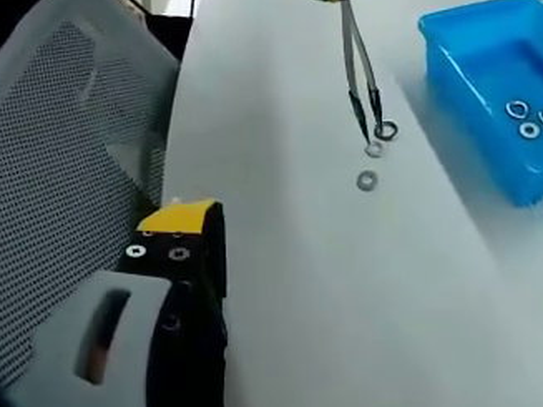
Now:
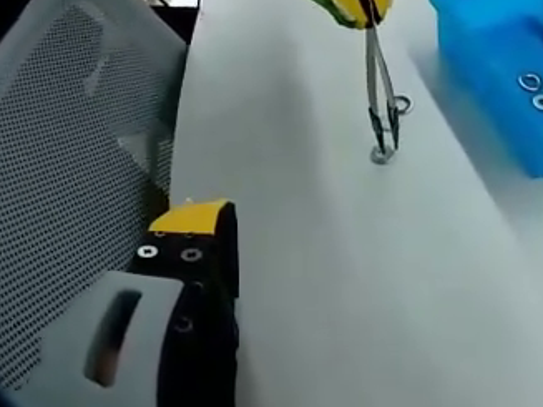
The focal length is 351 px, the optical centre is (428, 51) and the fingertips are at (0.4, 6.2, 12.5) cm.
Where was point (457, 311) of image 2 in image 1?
[440, 333]
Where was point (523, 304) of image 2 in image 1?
[506, 329]
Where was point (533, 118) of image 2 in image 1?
[520, 147]
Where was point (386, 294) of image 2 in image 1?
[370, 313]
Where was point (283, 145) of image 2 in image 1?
[270, 164]
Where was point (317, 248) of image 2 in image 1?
[303, 266]
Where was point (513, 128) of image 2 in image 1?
[499, 157]
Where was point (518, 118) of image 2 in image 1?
[505, 147]
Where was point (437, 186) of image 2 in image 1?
[422, 212]
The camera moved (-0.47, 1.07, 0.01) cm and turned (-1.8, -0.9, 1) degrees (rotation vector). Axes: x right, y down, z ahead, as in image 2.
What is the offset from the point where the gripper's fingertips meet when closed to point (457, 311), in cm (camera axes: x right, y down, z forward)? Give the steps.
Same point in image 1: (440, 333)
Lens distortion: too large to triangulate
Depth by eye ≈ 14.5 cm
Right of the camera ≈ 1.5 cm
Down from the camera ≈ 13.5 cm
From the fingertips = (right, down, depth) - fingertips = (1.5, 13.5, 14.5) - (0.4, 6.2, 12.5) = (1.1, 7.3, 2.0) cm
Between the fingers? no
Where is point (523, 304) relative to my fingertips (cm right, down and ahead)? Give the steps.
Same point in image 1: (506, 329)
Lens distortion: too large to triangulate
Depth by eye ≈ 14.5 cm
Right of the camera ≈ 5.1 cm
Down from the camera ≈ 13.4 cm
From the fingertips = (right, down, depth) - fingertips = (5.1, 13.4, 14.5) - (0.4, 6.2, 12.5) = (4.7, 7.2, 2.0) cm
Between the fingers? no
